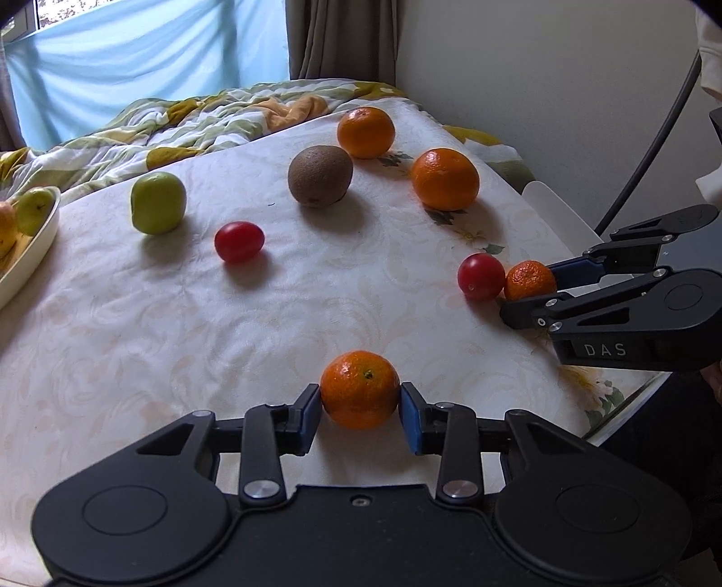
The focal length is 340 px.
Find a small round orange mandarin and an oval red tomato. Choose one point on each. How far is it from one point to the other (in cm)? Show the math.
Small round orange mandarin: at (359, 389), depth ≈ 13.4 cm
Oval red tomato: at (238, 242), depth ≈ 20.5 cm
Difference in the image plane ≈ 11.0 cm
Depth difference = 20.5 - 13.4 = 7.1 cm
Straight-line distance = sqrt(difference in the image plane^2 + depth difference^2) = sqrt(11.0^2 + 7.1^2) = 13.1 cm
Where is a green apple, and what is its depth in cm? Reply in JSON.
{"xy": [158, 208], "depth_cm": 21.2}
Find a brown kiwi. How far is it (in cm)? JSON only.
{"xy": [320, 175], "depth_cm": 23.2}
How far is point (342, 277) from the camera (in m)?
0.21
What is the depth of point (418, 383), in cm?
17.1
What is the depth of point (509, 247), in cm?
23.8
